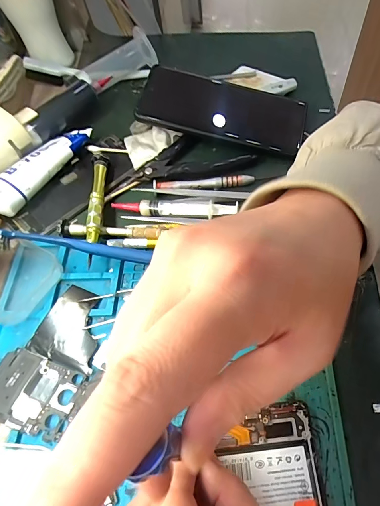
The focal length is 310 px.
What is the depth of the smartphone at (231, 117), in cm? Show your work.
Edges: (141, 91), (303, 131)
Actual size across the view: about 16.7 cm
Size in the image = sqrt((303 - 141)^2 + (131 - 91)^2) = 167 px
Distance from the camera = focal length * actual size / size in the image = 310 * 16.7 / 167 = 31.0 cm
